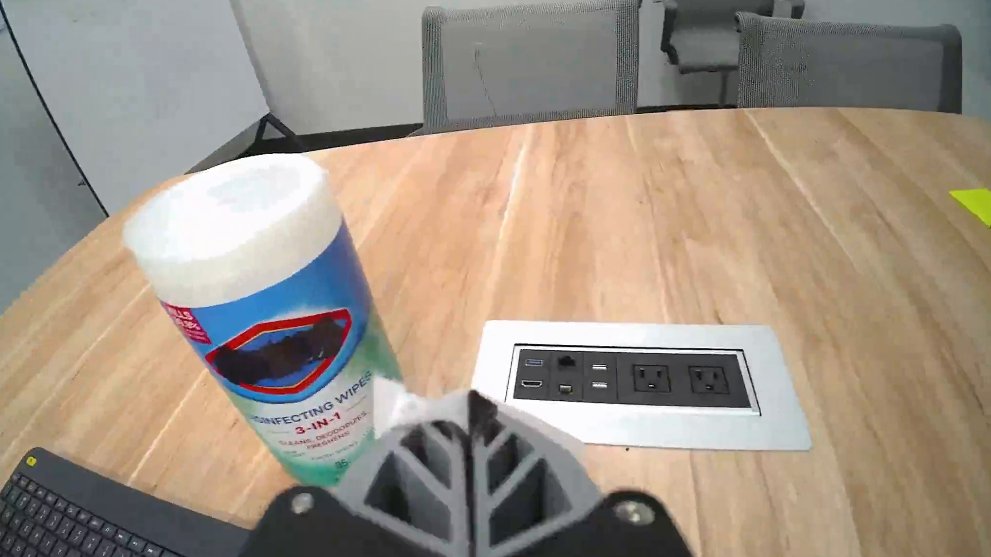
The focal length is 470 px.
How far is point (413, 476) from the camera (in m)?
0.08
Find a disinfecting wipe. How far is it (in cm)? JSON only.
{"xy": [244, 248], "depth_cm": 20.2}
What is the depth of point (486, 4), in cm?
222.6
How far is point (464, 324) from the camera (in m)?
0.44
